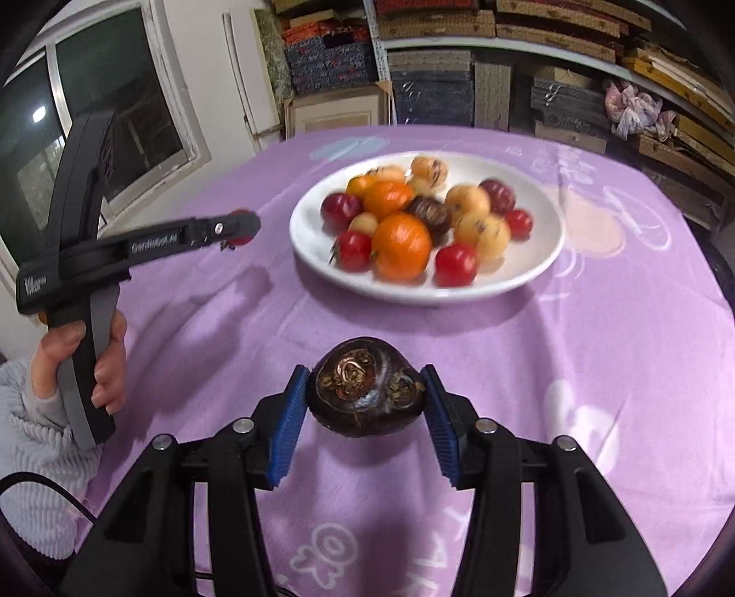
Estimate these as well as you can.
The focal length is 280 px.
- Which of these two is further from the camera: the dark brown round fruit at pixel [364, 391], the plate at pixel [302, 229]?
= plate
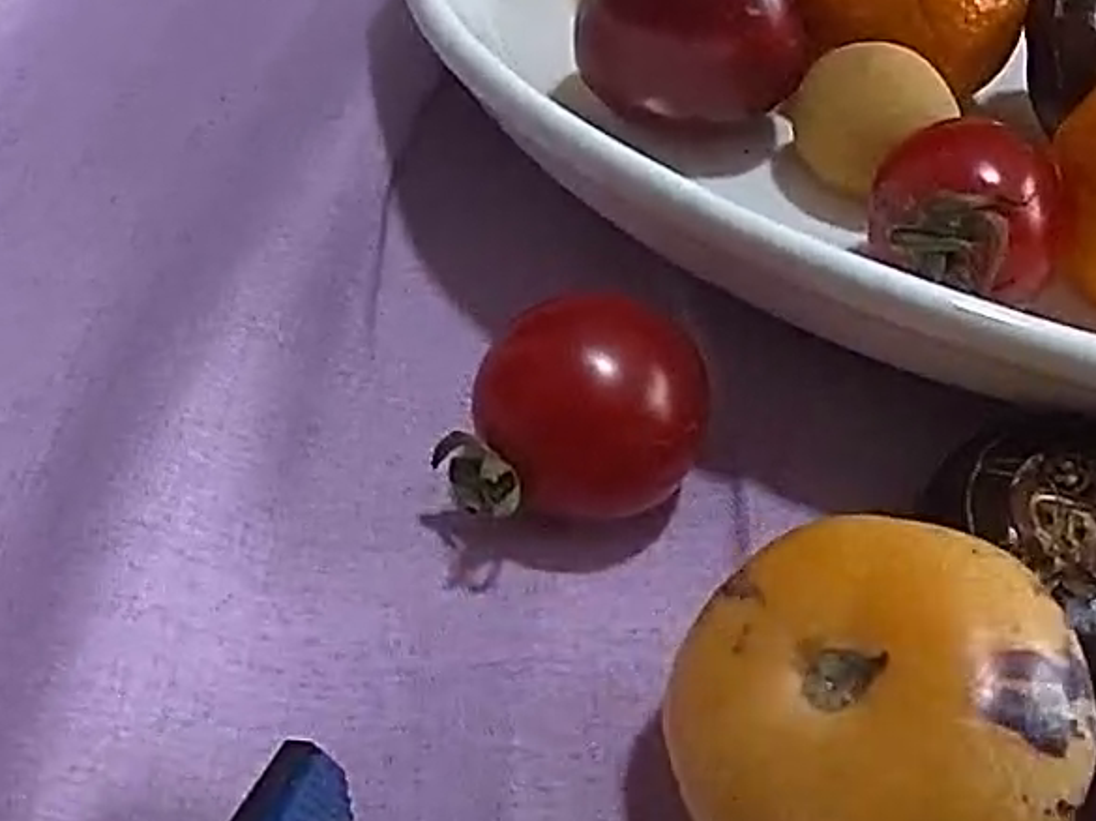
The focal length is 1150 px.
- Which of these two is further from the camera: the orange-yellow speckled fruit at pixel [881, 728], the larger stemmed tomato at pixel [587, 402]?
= larger stemmed tomato
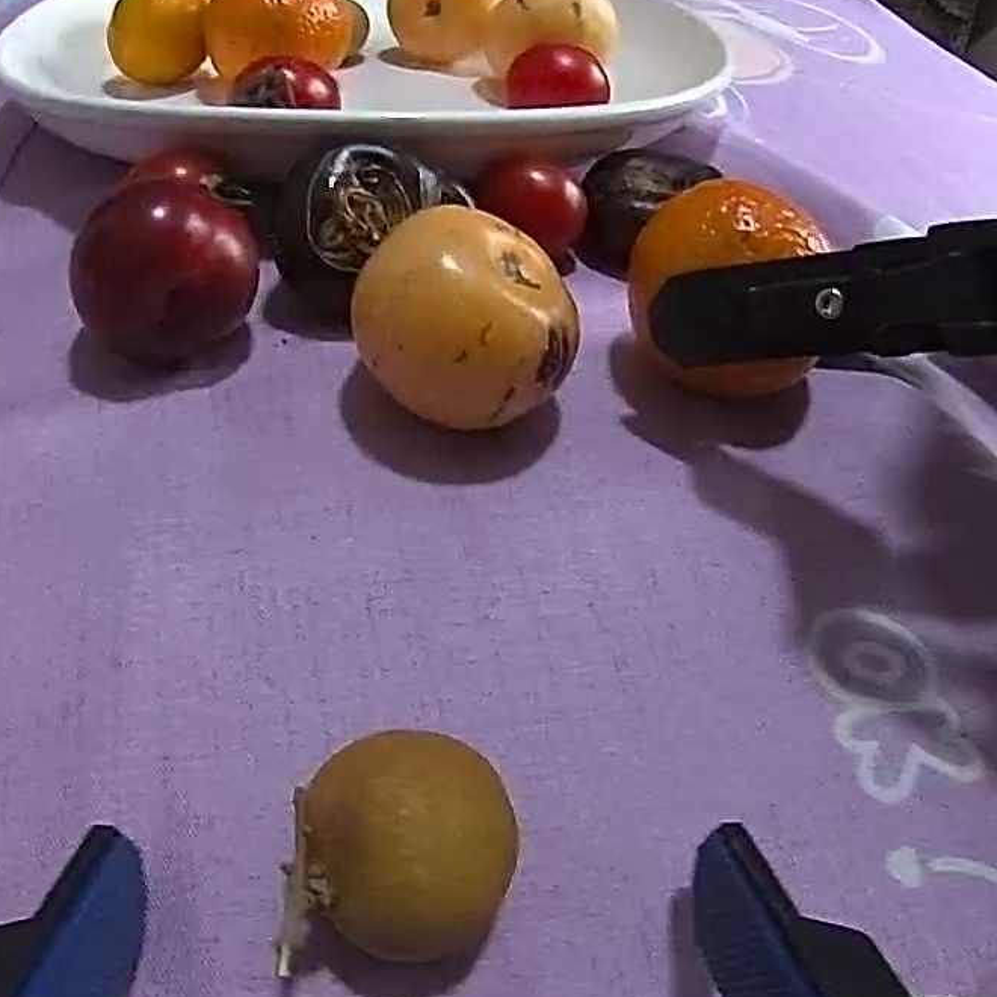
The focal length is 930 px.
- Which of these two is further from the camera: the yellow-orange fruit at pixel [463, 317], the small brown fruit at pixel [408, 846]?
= yellow-orange fruit
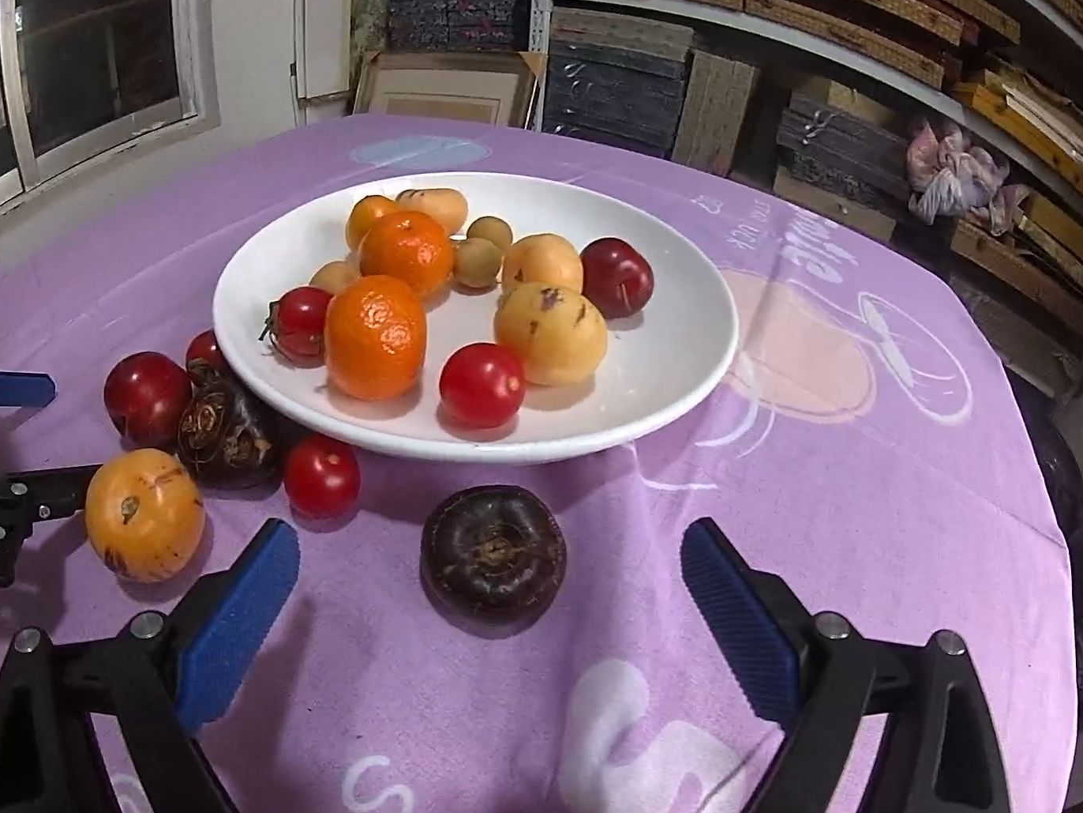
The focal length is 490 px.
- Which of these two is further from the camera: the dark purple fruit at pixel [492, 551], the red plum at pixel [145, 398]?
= red plum
